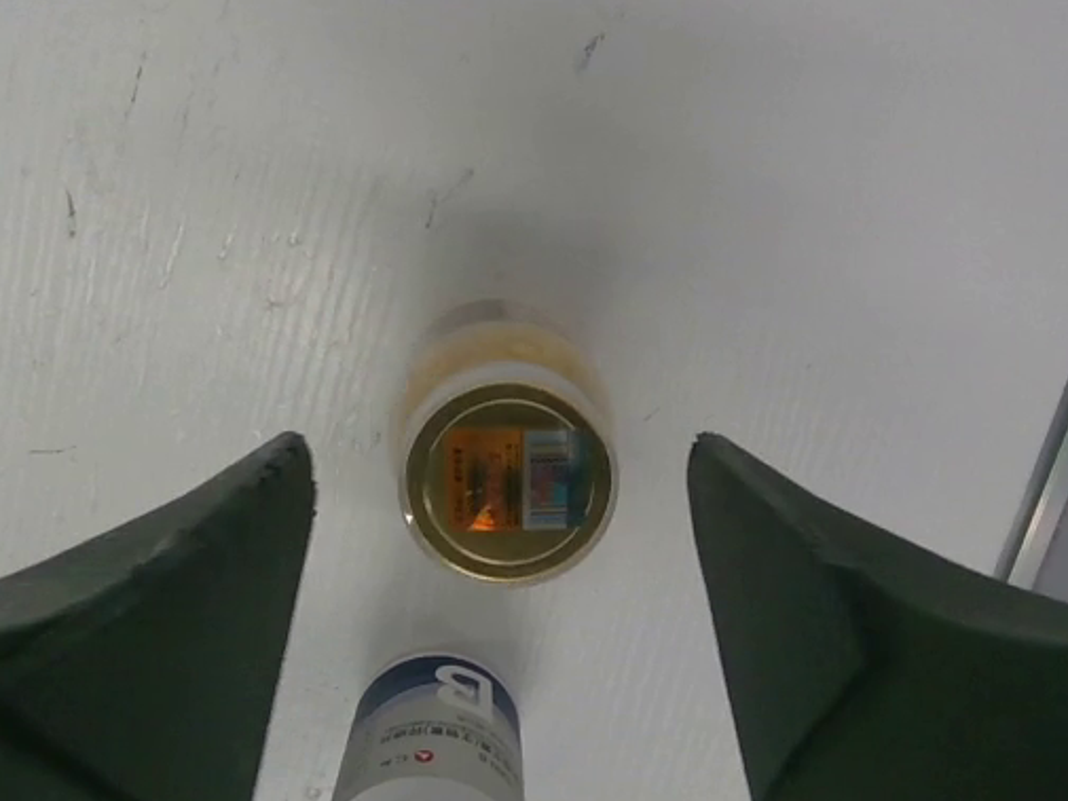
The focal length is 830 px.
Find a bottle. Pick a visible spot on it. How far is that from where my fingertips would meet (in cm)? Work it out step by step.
Where the fingertips would meet: pixel (502, 450), depth ≈ 14.9 cm
Bottle: pixel (430, 778), depth ≈ 19.1 cm
Forward = object depth − fingertip depth = 19.1 − 14.9 = 4.2 cm
Right of the fingertips ≈ -1.7 cm
Down from the fingertips ≈ 8.2 cm
Total distance = √(forward² + right² + down²) = √(4.2² + (-1.7)² + 8.2²) = 9.4 cm
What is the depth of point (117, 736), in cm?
7.5
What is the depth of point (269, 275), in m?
0.233
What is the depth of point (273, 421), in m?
0.239
